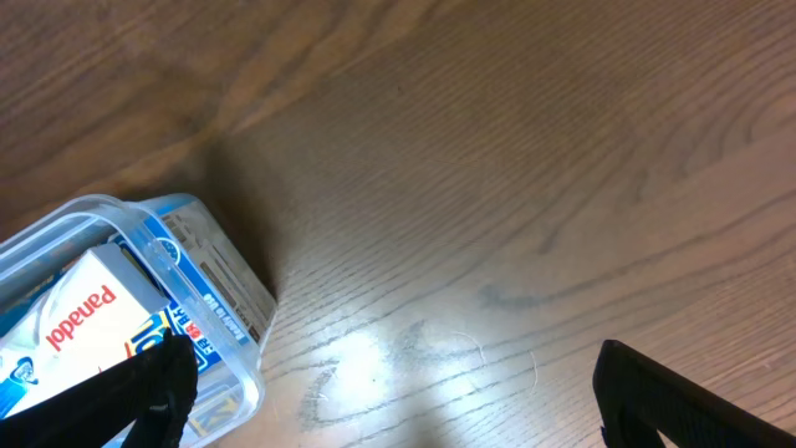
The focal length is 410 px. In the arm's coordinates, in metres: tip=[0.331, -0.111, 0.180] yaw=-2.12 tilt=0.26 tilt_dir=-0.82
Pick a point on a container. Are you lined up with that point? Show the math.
Container: at (164, 228)
Spot straight below the gripper: (376, 222)
Error right in the image ≈ -0.108 m
Error up in the image ≈ 0.011 m
Image right, in the arm's axes = (cos(yaw), sin(yaw)) = (cos(-2.12), sin(-2.12)) = (-0.522, -0.853)
Image up, in the arm's axes = (-sin(yaw), cos(yaw)) = (0.853, -0.522)
Move = error right · image right + error up · image up = -0.108 · (-0.522, -0.853) + 0.011 · (0.853, -0.522) = (0.066, 0.086) m
Target = tip + move = (0.331, -0.111) + (0.066, 0.086) = (0.397, -0.025) m
Length of the move = √(0.066² + 0.086²) = 0.108 m
Lined up (within 0.02 m)? 0.108 ≥ 0.02, so no
